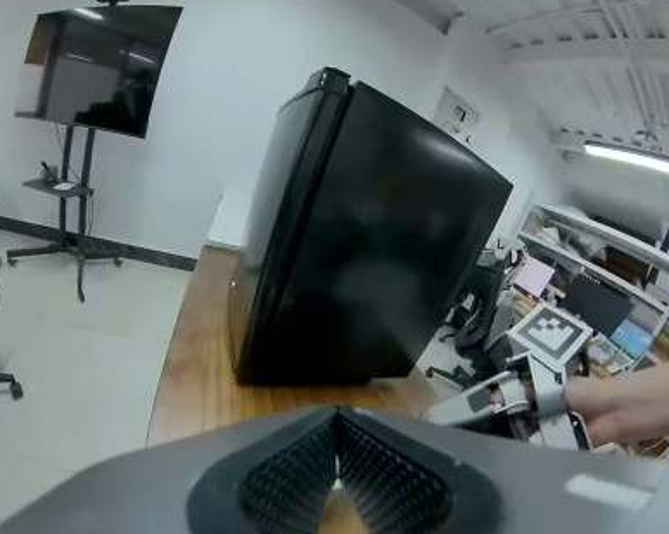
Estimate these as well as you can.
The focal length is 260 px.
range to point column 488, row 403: 0.207 m
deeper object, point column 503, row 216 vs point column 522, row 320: point column 503, row 216
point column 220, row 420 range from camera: 0.334 m
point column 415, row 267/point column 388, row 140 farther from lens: point column 415, row 267
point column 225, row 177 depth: 1.783 m
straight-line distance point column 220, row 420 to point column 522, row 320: 0.420 m
